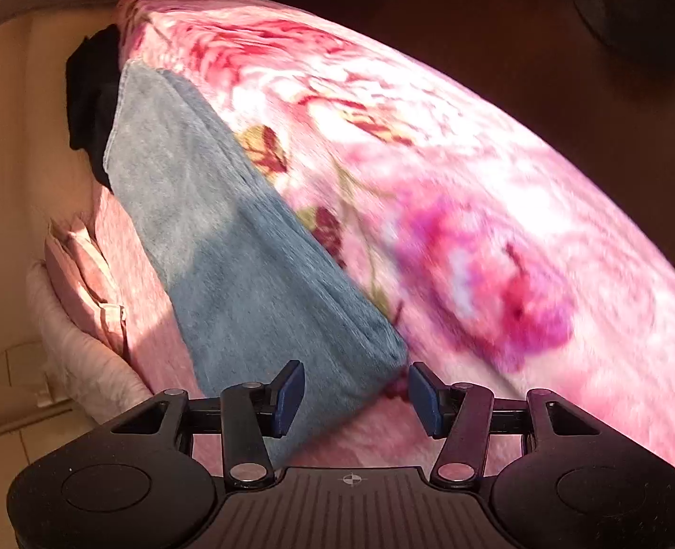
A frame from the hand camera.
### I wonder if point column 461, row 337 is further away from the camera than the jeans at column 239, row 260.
no

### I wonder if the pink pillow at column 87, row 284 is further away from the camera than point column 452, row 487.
yes

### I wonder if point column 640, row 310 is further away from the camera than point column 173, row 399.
yes

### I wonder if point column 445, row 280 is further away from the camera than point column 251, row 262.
no

